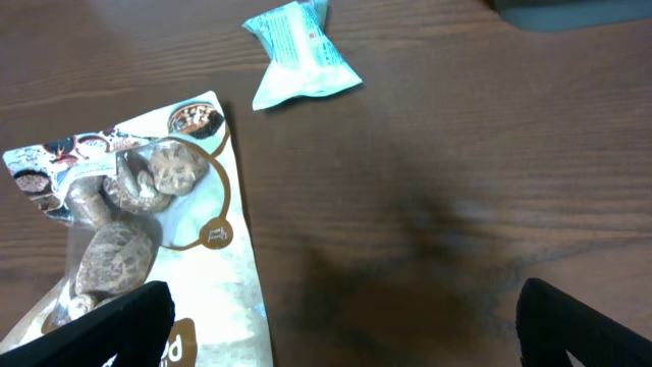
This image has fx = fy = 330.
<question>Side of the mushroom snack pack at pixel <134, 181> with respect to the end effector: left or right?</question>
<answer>left</answer>
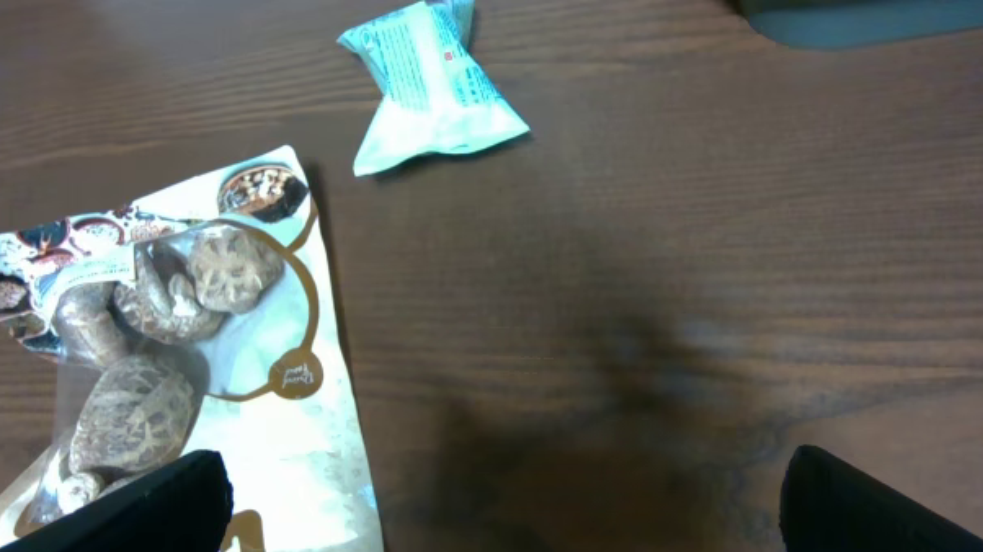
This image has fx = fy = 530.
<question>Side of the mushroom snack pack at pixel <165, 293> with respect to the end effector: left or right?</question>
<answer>left</answer>
